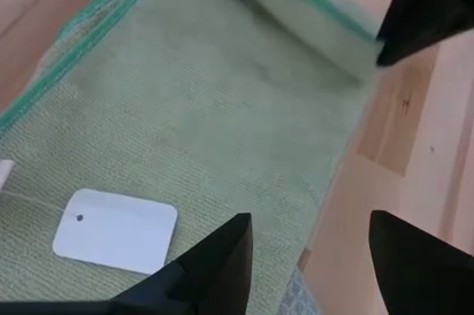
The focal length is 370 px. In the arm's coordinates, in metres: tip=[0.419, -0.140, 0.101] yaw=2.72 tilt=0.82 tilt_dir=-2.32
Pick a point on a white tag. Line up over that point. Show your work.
White tag: at (119, 229)
Going straight down, the gripper lands at: (232, 272)
Offset right in the picture ≈ -0.059 m
Offset up in the picture ≈ 0.017 m
Picture right, in the arm's axes = (cos(yaw), sin(yaw)) = (cos(2.72), sin(2.72)) = (-0.912, 0.409)
Picture up, in the arm's axes = (-sin(yaw), cos(yaw)) = (-0.409, -0.912)
Move = offset right · picture right + offset up · picture up = -0.059 · (-0.912, 0.409) + 0.017 · (-0.409, -0.912) = (0.047, -0.040) m
New position = tip + move = (0.419, -0.140) + (0.047, -0.040) = (0.466, -0.180) m
Distance to move = √(0.047² + (-0.040)²) = 0.062 m
Lined up to begin with (within 0.02 m)? 0.062 ≥ 0.02, so no
